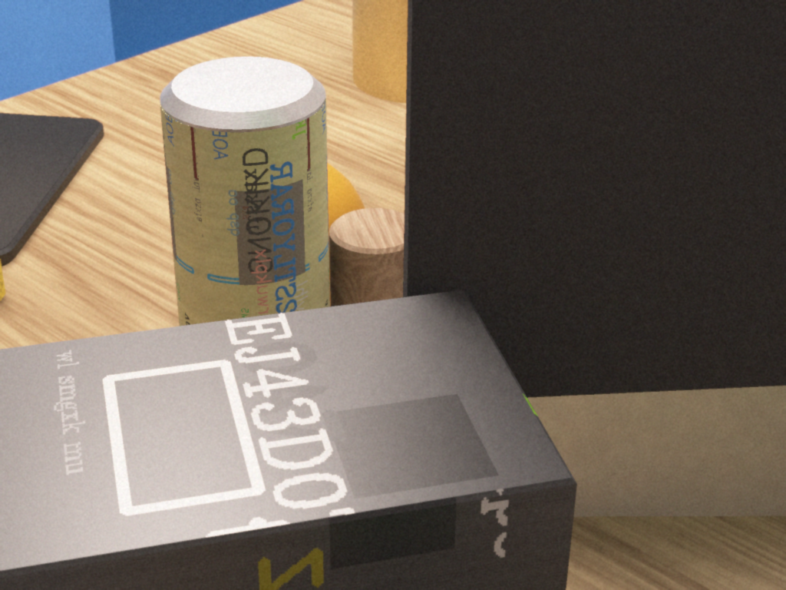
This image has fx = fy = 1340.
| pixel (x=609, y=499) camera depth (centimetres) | 45.2 |
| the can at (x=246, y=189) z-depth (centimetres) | 41.9 |
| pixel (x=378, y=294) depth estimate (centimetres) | 46.6 |
